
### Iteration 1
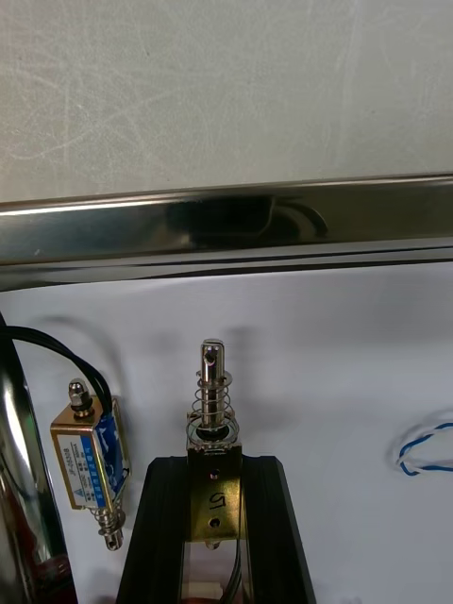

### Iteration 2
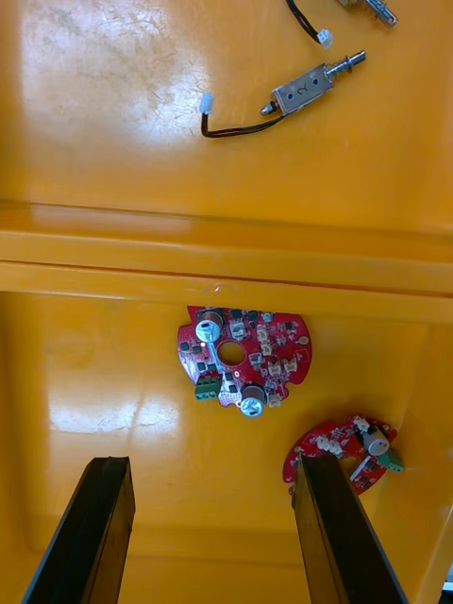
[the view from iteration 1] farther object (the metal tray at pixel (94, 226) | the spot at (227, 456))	The spot at (227, 456).
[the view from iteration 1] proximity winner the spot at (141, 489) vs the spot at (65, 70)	The spot at (65, 70).
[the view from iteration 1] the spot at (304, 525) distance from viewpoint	12.9 centimetres.
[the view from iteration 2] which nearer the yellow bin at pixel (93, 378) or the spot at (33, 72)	The spot at (33, 72).
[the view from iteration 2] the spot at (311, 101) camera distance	20.3 centimetres.
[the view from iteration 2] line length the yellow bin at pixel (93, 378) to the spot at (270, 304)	15.7 centimetres.
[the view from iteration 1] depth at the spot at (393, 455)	12.1 centimetres.
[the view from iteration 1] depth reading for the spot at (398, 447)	12.0 centimetres.
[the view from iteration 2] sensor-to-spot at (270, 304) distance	18.6 centimetres.
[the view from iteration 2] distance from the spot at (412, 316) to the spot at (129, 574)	32.6 centimetres.
